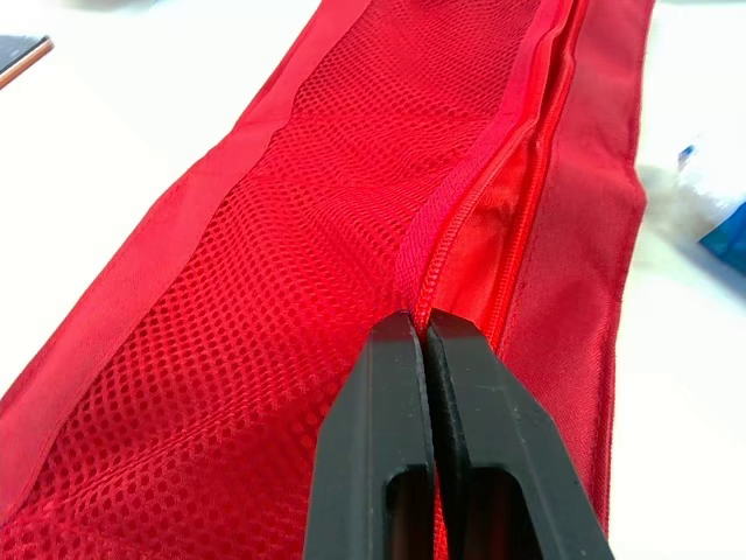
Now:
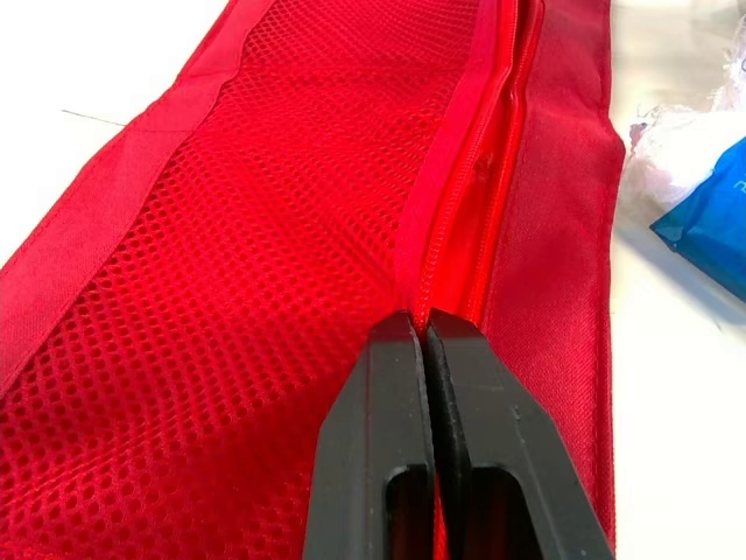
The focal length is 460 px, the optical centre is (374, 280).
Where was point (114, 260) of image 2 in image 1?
[173, 290]
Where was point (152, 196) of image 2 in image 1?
[206, 233]
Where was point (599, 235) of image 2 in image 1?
[613, 284]
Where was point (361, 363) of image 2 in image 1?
on the gripper
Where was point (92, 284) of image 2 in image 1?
[153, 310]
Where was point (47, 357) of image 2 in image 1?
[111, 372]
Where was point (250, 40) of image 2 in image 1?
[300, 92]
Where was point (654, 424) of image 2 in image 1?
[650, 471]
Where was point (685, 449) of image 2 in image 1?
[680, 498]
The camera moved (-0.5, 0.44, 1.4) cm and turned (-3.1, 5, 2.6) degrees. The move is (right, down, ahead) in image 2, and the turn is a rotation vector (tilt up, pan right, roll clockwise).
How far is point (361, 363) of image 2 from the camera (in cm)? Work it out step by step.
In image 1: it moves with the camera, so can't triangulate
Estimated depth ≈ 7.5 cm
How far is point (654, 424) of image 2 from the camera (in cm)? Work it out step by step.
In image 1: (650, 471)
Lens distortion: small
Corrected for the turn = (650, 471) rotated by (3.1, -5, -2.6) degrees = (601, 423)
Parallax in x = 601 − 654 = -53 px
Pixels from centre = 601 − 374 = 227 px
Depth = (focal length × move right − pixels from centre × move ahead) / parallax = (460 × (-0.5) − 227 × 1.4) / (-53) = (-230 − 317.8) / (-53) = -547.8 / (-53) = 10.3 cm
